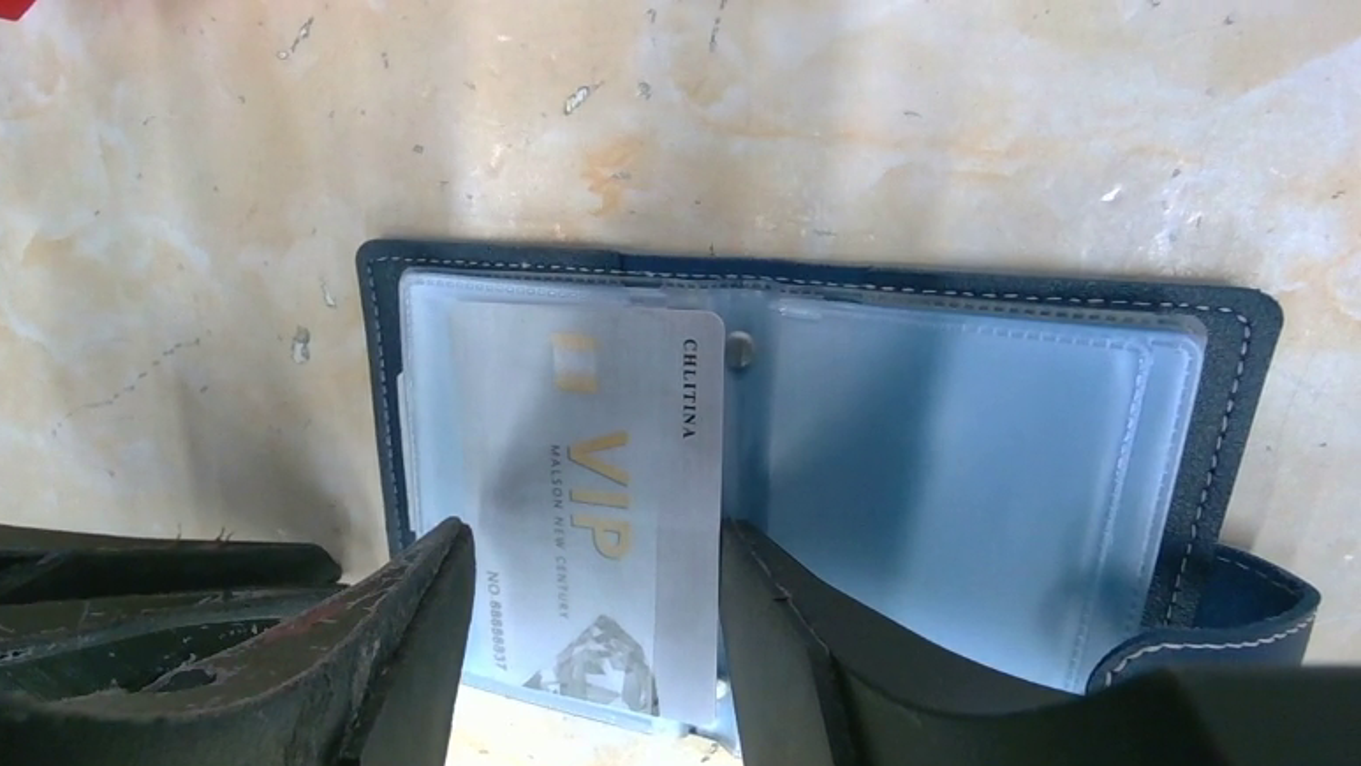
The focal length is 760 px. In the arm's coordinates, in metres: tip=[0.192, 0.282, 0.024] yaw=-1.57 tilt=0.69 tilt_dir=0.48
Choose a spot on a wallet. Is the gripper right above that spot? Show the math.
Wallet: pixel (983, 423)
Going straight down, the gripper lands at: (600, 530)
Error right in the picture ≈ 0.066 m
Error up in the picture ≈ 0.027 m
Picture right, in the arm's axes = (cos(yaw), sin(yaw)) = (cos(-1.57), sin(-1.57)) = (0.001, -1.000)
Picture up, in the arm's axes = (-sin(yaw), cos(yaw)) = (1.000, 0.001)
Move = error right × picture right + error up × picture up = 0.066 × (0.001, -1.000) + 0.027 × (1.000, 0.001) = (0.027, -0.066) m
New position = tip + move = (0.192, 0.282) + (0.027, -0.066) = (0.219, 0.216) m
Length of the move = √(0.027² + (-0.066)²) = 0.071 m
Lined up (within 0.02 m)? 0.071 ≥ 0.02, so no
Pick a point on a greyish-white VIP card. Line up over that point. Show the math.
Greyish-white VIP card: pixel (588, 379)
Going straight down, the gripper lands at: (600, 530)
Error right in the picture ≈ -0.002 m
Error up in the picture ≈ 0.031 m
Picture right, in the arm's axes = (cos(yaw), sin(yaw)) = (cos(-1.57), sin(-1.57)) = (0.001, -1.000)
Picture up, in the arm's axes = (-sin(yaw), cos(yaw)) = (1.000, 0.001)
Move = error right × picture right + error up × picture up = -0.002 × (0.001, -1.000) + 0.031 × (1.000, 0.001) = (0.031, 0.002) m
New position = tip + move = (0.192, 0.282) + (0.031, 0.002) = (0.223, 0.284) m
Length of the move = √(0.031² + 0.002²) = 0.031 m
Lined up before the move (within 0.02 m)? 0.031 ≥ 0.02, so no
